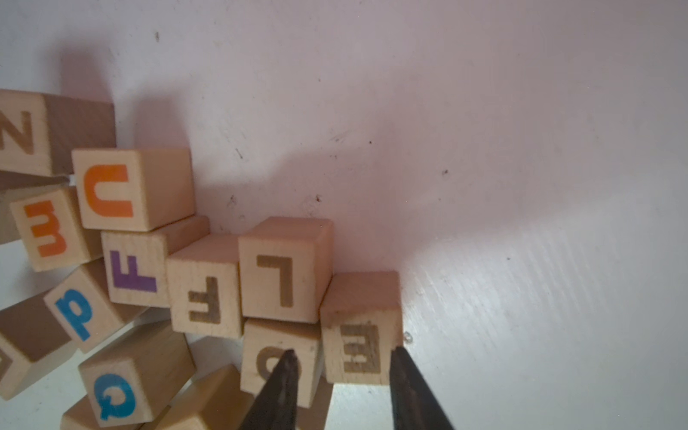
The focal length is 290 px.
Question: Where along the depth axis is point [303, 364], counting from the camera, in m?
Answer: 0.114 m.

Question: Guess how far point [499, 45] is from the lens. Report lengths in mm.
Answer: 105 mm.

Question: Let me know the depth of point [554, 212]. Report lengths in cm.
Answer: 11.5 cm.

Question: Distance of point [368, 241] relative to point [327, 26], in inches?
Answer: 3.4 in.

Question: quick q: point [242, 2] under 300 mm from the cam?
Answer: Yes.

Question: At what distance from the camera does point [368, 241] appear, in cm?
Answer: 12.9 cm.

